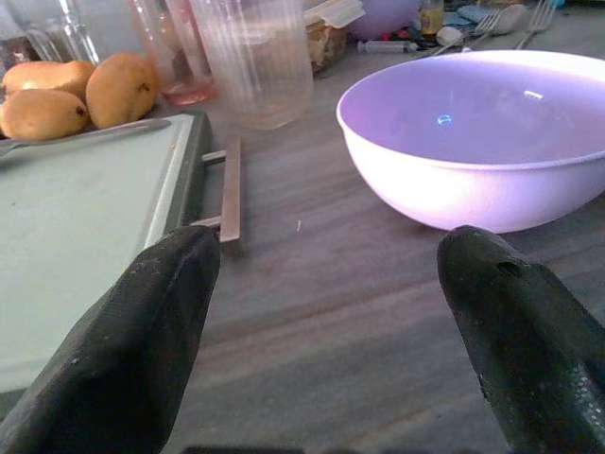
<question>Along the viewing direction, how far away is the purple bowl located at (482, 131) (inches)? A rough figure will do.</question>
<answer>9 in.</answer>
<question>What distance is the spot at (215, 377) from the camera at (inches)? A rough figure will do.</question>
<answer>6 in.</answer>
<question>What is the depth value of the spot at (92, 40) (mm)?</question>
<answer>502 mm.</answer>
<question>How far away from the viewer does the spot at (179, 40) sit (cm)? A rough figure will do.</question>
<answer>43 cm.</answer>
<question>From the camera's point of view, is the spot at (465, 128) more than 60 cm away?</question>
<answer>No.</answer>
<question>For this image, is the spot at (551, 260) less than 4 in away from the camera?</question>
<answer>No.</answer>
